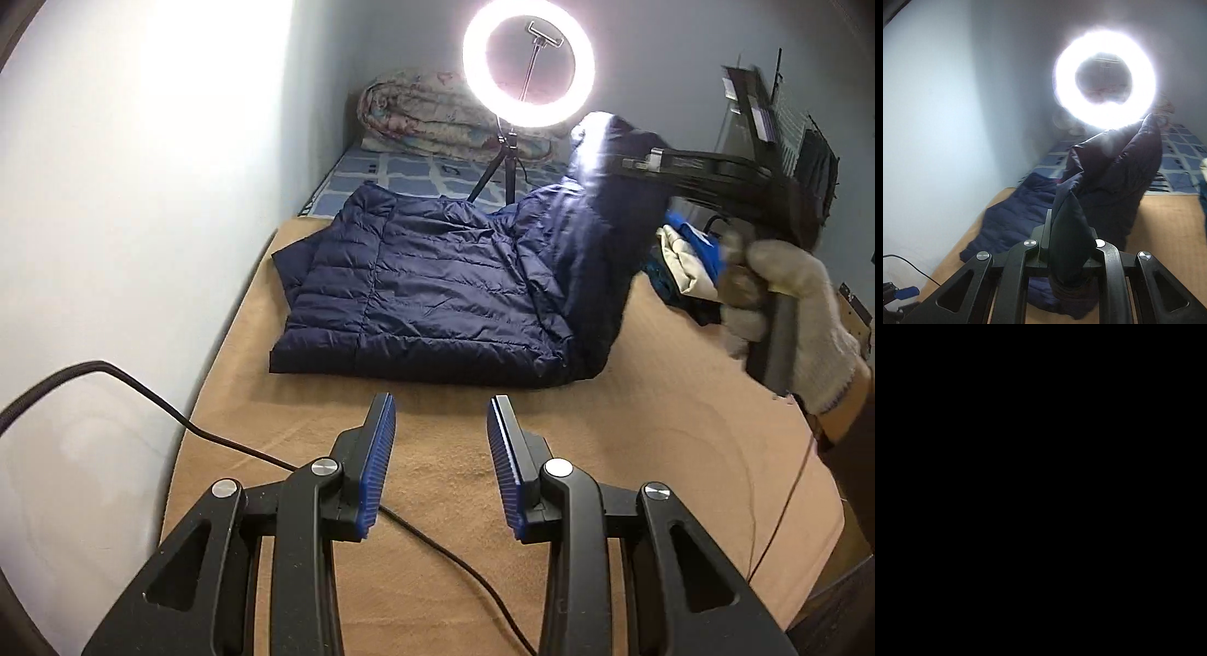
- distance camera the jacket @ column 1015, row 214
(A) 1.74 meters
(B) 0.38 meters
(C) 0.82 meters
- B
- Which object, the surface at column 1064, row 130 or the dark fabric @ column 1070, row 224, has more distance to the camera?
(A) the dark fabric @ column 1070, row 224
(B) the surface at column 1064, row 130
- B
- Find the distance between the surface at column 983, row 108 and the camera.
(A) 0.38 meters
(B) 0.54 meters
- B
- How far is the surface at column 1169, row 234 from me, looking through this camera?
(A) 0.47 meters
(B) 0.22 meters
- B
